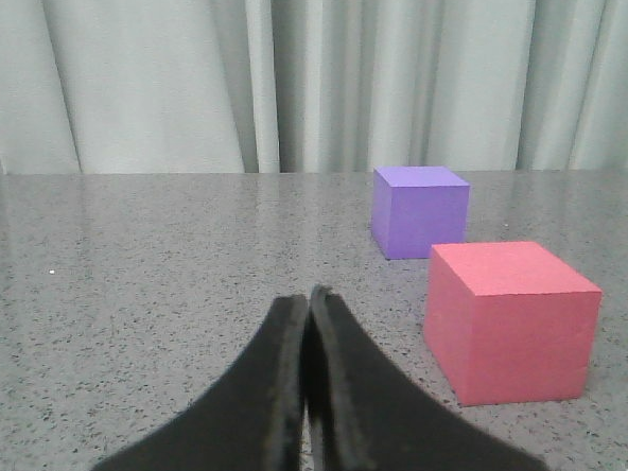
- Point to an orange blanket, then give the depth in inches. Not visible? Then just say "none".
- none
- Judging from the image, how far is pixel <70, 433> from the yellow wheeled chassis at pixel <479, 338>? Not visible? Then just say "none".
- none
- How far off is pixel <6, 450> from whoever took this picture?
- Approx. 8.8 in
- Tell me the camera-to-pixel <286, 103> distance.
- Approx. 25.4 in
